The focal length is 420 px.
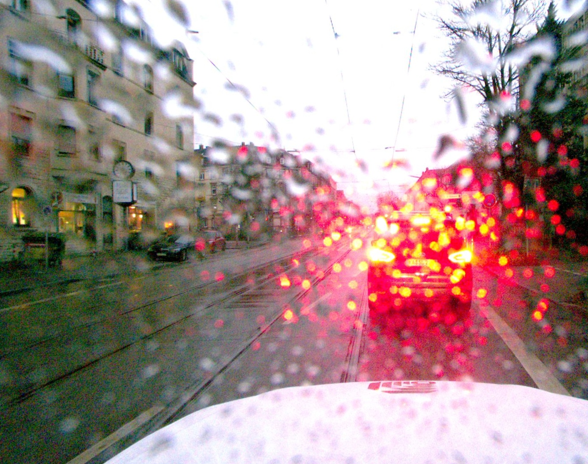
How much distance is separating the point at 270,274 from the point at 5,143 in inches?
646

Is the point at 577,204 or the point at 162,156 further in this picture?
the point at 162,156

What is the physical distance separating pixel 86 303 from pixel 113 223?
2206cm

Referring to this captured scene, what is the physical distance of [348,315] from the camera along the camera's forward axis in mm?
6703

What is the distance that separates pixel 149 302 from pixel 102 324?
207 centimetres

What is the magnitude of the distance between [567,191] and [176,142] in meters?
33.3

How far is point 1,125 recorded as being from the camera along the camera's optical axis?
2332 centimetres

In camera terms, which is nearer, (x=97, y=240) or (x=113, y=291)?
(x=113, y=291)

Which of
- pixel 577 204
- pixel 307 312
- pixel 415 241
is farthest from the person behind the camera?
pixel 577 204

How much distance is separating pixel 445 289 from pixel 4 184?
21.6m

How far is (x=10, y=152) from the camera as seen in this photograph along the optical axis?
2374cm

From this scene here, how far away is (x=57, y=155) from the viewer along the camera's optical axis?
2595 centimetres

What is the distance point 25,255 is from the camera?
24560 mm

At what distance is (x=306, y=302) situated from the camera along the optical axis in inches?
340

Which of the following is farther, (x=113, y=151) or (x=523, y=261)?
(x=113, y=151)

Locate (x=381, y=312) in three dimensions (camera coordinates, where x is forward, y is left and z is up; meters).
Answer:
(6.65, -1.46, -1.31)

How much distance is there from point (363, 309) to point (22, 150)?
23.8 m

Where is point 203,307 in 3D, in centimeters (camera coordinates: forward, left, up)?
(897, 164, -148)

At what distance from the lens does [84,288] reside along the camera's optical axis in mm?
13667

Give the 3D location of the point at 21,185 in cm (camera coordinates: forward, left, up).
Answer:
(2424, 1265, 228)

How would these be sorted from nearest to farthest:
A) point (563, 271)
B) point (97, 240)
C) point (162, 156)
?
point (563, 271) → point (97, 240) → point (162, 156)

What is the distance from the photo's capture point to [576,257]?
566 inches

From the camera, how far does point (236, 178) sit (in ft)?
190
